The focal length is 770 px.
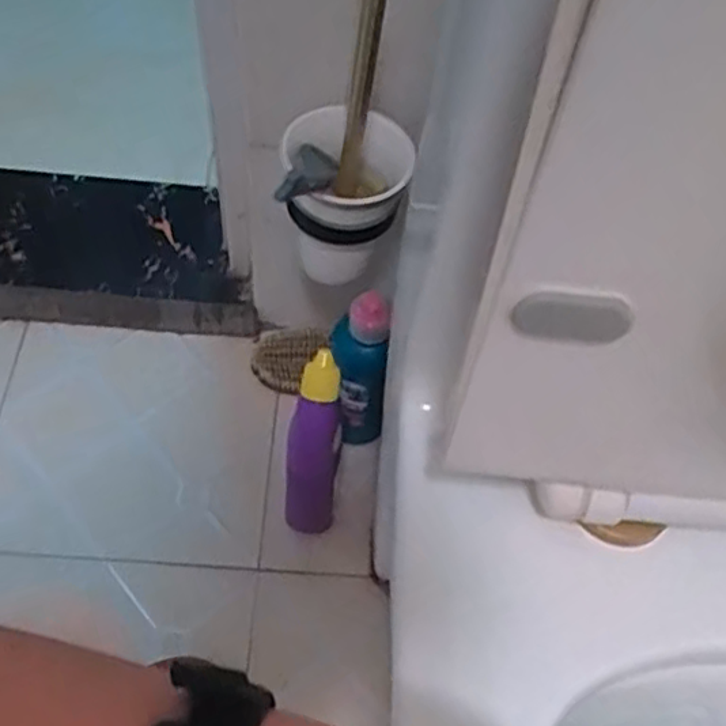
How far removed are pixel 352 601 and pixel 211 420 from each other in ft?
0.79

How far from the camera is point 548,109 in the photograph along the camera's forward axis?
0.668 ft

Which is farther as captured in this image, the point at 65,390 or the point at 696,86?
the point at 65,390

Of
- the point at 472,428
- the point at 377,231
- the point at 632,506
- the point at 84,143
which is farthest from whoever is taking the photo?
the point at 84,143

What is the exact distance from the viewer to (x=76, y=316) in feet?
2.83

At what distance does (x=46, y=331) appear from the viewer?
85.9 cm

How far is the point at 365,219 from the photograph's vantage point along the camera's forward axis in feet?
2.00

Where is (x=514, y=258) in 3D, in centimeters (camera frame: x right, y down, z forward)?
(4.8, -3.3, 24.1)

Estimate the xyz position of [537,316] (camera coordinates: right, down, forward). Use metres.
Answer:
(0.058, -0.016, 0.255)

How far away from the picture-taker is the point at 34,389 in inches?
32.26

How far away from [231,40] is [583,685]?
67.0 cm

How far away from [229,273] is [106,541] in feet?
1.08

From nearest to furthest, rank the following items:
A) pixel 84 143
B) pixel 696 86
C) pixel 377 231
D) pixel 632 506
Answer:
1. pixel 696 86
2. pixel 632 506
3. pixel 377 231
4. pixel 84 143

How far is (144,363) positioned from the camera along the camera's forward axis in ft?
2.76

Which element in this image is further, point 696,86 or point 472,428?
point 472,428

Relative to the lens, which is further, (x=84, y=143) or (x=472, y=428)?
(x=84, y=143)

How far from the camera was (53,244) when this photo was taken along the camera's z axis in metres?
0.86

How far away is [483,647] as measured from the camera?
1.191 feet

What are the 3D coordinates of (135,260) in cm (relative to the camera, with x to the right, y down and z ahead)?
(-26.0, -11.7, 87.8)

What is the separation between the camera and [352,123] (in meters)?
0.57

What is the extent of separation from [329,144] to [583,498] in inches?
15.37

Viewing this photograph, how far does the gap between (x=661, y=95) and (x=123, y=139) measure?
94.9 cm

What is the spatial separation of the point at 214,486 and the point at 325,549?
5.25 inches
